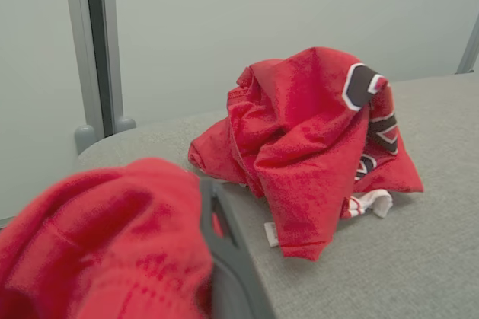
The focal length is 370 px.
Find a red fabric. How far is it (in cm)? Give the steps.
Pixel: (307, 141)
Opposite edges: (266, 196), (385, 78)
Size in the image = √((385 − 266)² + (196 − 78)²) = 168 px
Actual size ≈ 10.0 cm
Distance from the camera = focal length × actual size ÷ size in the image = 370 × 10.0 ÷ 168 = 22.0 cm
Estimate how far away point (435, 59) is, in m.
1.017
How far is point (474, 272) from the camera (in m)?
0.232
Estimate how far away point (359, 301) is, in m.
0.217
